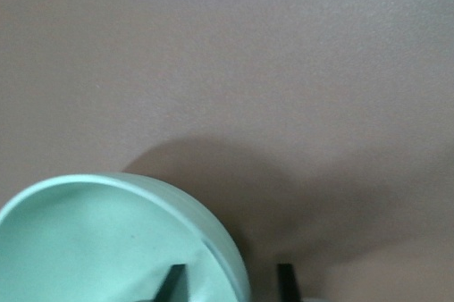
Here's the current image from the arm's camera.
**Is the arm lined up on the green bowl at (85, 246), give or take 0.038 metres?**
No.

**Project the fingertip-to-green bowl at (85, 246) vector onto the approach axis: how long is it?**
~0.025 metres.

